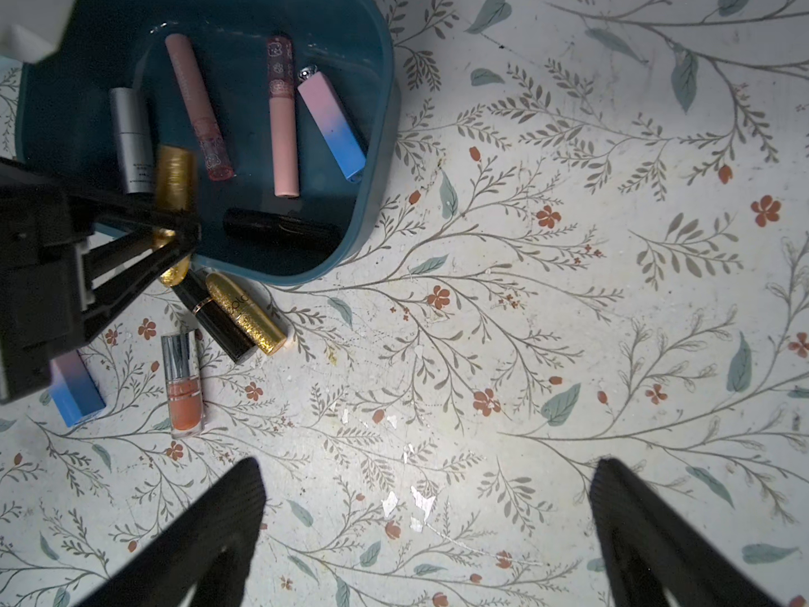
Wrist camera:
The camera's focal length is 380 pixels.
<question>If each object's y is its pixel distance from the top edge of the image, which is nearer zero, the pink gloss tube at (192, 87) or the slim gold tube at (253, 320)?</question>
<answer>the pink gloss tube</answer>
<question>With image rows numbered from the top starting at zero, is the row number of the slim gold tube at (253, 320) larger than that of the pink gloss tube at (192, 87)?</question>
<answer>yes</answer>
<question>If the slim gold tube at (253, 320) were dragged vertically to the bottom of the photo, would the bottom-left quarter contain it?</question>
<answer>yes</answer>
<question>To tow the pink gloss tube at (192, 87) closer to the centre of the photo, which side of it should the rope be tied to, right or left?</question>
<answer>right</answer>
